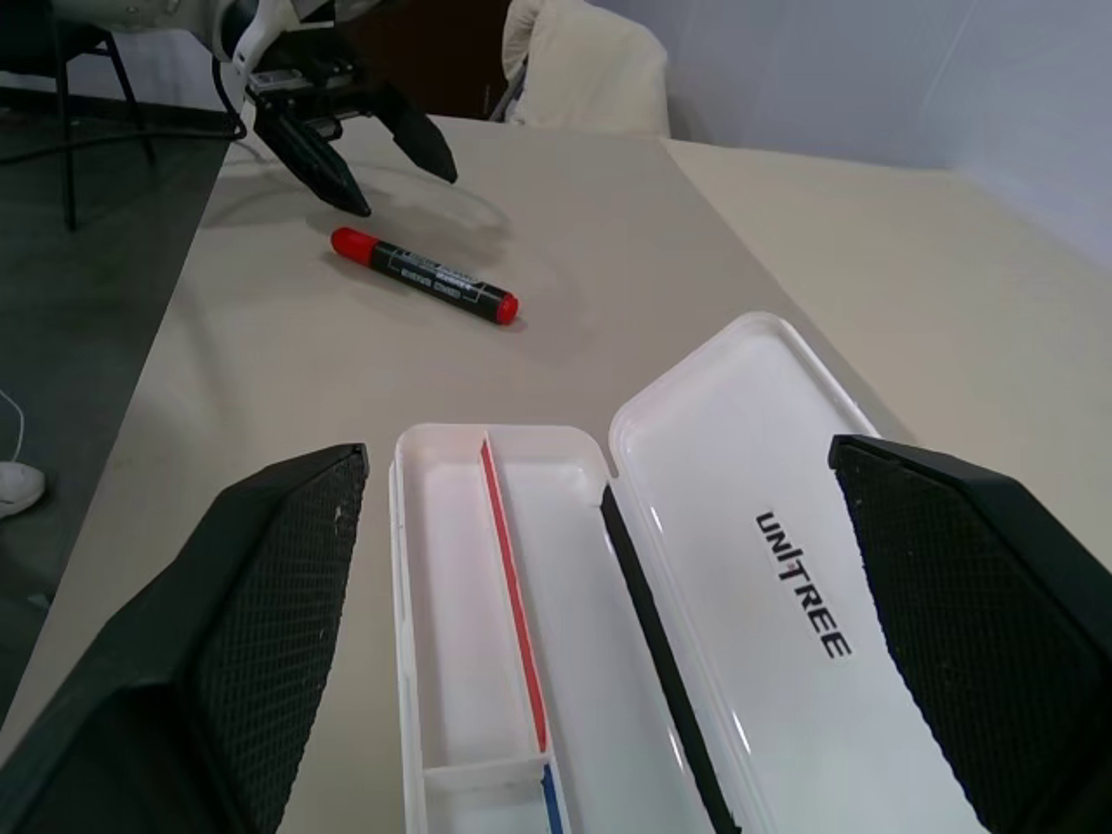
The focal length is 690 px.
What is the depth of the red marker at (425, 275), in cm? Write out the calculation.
Real size ≈ 11.7 cm
Opposite edges: (332, 235), (514, 313)
Size in the image = √((514 - 332)² + (313 - 235)²) = 198 px
Depth = focal length × real size / size in the image = 690 × 11.7 / 198 = 40.8 cm
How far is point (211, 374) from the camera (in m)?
0.31
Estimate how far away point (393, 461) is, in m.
0.28
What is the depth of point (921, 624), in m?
0.08
